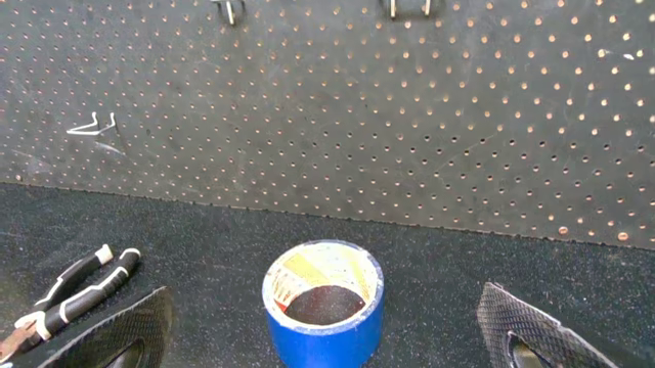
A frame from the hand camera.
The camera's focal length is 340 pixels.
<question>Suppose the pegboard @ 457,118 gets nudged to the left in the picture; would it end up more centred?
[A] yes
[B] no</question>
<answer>[A] yes</answer>
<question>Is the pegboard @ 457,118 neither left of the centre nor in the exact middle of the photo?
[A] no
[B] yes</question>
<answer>[B] yes</answer>
